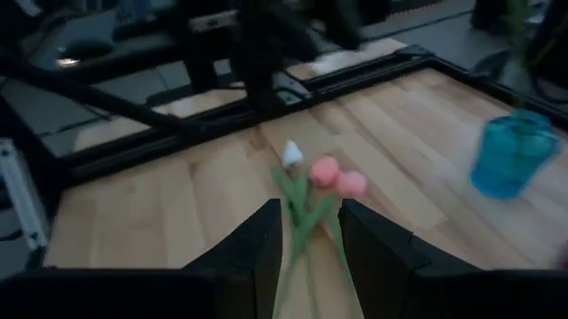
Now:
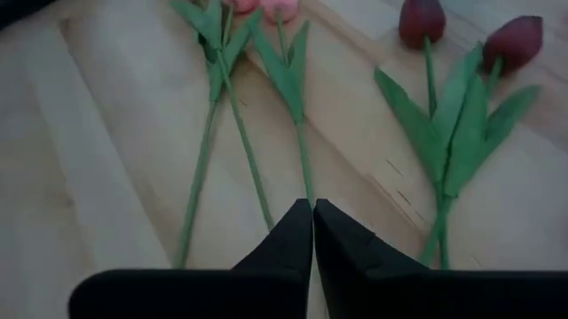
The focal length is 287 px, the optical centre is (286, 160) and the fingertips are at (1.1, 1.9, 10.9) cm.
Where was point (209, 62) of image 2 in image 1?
[294, 225]
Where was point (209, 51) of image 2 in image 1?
[295, 216]
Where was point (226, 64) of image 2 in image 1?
[307, 228]
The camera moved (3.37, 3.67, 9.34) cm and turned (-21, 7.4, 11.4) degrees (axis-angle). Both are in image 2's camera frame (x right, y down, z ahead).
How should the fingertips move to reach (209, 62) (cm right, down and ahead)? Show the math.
Match in image 1: (294, 225)
Lens distortion: small
Without the rotation = (294, 225) rotated by (21, -7.4, -11.4) degrees = (259, 120)
Shift in y = 120 − 62 = 58 px
Pixels from centre = 120 − 160 = -40 px
Depth = (focal length × move down − pixels from centre × move ahead) / shift = (287 × 3.67 − (-40) × 9.34) / 58 = (1053.29 − (-373.6)) / 58 = 1426.89 / 58 = 24.6 cm
Right of the camera = (x − centre x) × depth / focal length = (209 − 286) × 24.6 / 287 = -6.6 cm
Down from the camera = (y − centre y) × depth / focal length = (62 − 160) × 24.6 / 287 = -8.4 cm
From the fingertips = (right, down, depth) − fingertips = (-6.6, -8.4, 24.6) − (1.1, 1.9, 10.9) = (-7.7, -10.3, 13.7) cm
Would closing now pinch that exact spot? no
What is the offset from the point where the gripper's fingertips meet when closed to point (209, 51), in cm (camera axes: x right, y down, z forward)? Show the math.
Match in image 1: (295, 216)
Lens distortion: small
Without the rotation = (295, 216) rotated by (21, -7.4, -11.4) degrees = (258, 111)
Shift in y = 111 − 51 = 60 px
Pixels from centre = 111 − 160 = -49 px
Depth = (focal length × move down − pixels from centre × move ahead) / shift = (287 × 3.67 − (-49) × 9.34) / 60 = (1053.29 − (-457.66)) / 60 = 1510.95 / 60 = 25.2 cm
Right of the camera = (x − centre x) × depth / focal length = (209 − 286) × 25.2 / 287 = -6.8 cm
Down from the camera = (y − centre y) × depth / focal length = (51 − 160) × 25.2 / 287 = -9.6 cm
From the fingertips = (right, down, depth) − fingertips = (-6.8, -9.6, 25.2) − (1.1, 1.9, 10.9) = (-7.9, -11.5, 14.3) cm
Would closing now pinch that exact spot? no
